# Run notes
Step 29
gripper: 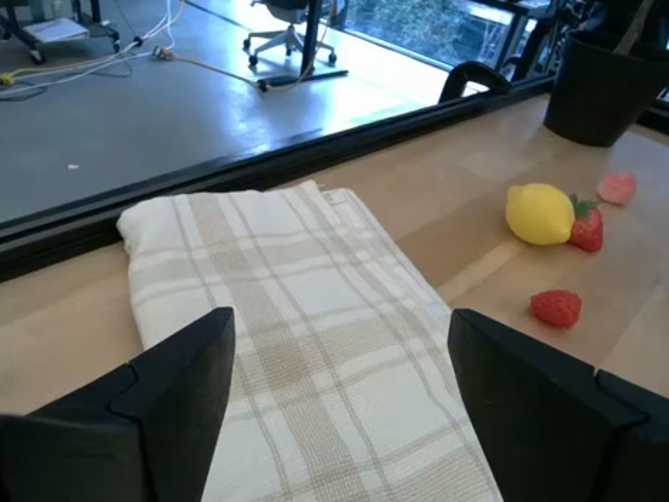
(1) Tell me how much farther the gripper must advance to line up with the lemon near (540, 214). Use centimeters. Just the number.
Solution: 23.1
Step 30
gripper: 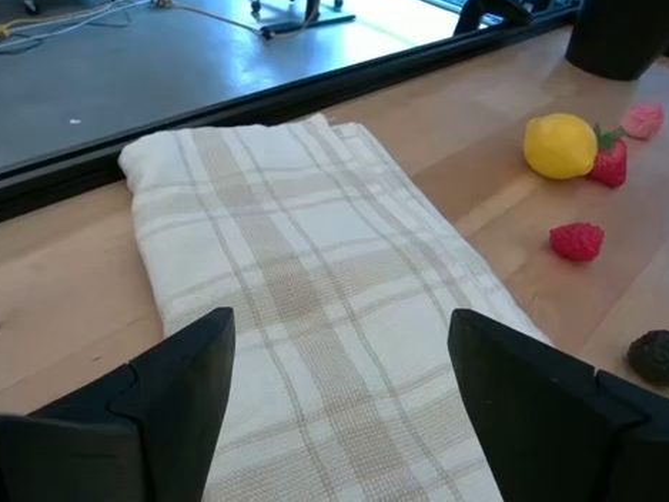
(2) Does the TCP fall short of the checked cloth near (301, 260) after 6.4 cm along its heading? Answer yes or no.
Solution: Yes
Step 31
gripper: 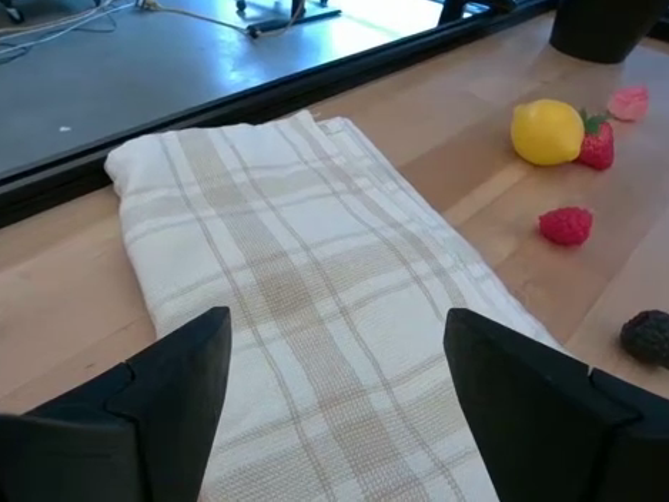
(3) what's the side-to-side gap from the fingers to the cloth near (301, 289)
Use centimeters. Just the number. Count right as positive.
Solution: -0.5
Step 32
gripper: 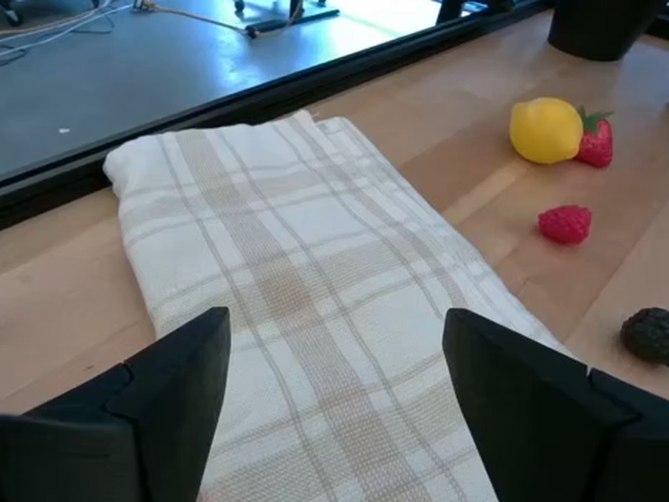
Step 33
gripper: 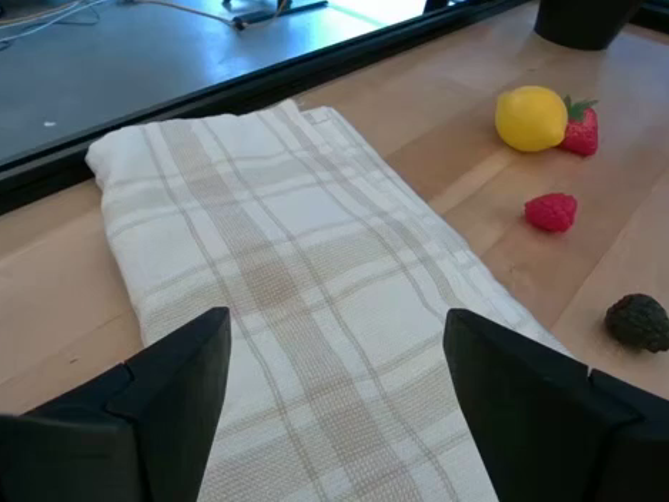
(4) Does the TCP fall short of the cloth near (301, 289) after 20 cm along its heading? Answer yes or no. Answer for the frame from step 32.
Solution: No
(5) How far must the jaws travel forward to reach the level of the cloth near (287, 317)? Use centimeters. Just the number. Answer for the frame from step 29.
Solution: 12.2
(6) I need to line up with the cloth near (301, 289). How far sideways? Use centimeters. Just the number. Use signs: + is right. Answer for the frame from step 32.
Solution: -0.5
